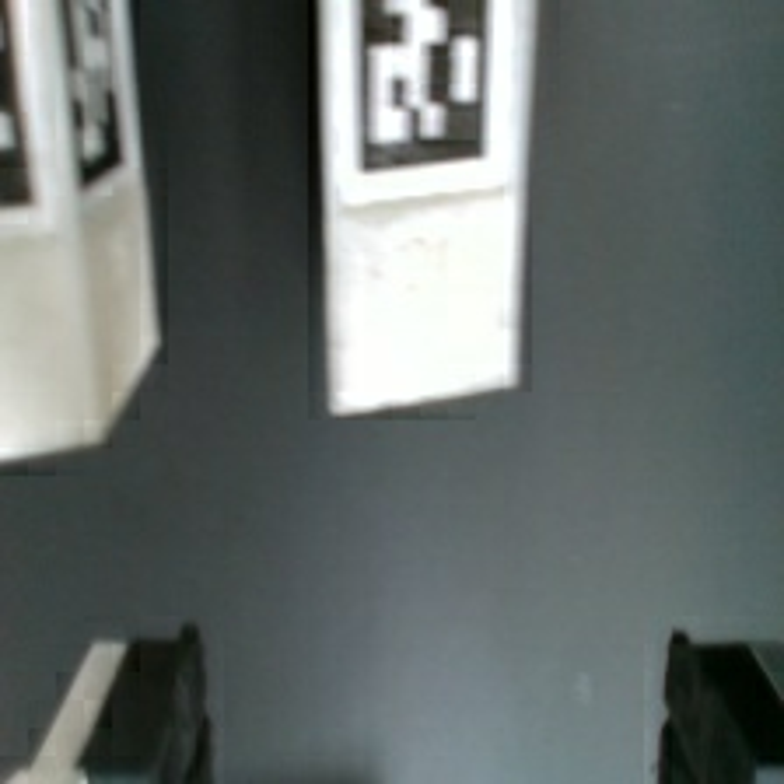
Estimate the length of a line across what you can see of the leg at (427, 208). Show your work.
Real span ≈ 3.1 cm
Edges: (323, 208), (523, 208)
Span in the image = 523 − 323 = 200 px
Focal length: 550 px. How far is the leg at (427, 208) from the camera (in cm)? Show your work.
Distance = focal length × real span / span in the image = 550 × 3.1 / 200 = 8.5 cm
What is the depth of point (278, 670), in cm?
13.1
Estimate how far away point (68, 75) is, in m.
0.080
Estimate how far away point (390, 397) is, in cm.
9.0
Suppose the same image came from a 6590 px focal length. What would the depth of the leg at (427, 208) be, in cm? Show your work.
Distance = focal length × real span / span in the image = 6590 × 3.1 / 200 = 102.1 cm
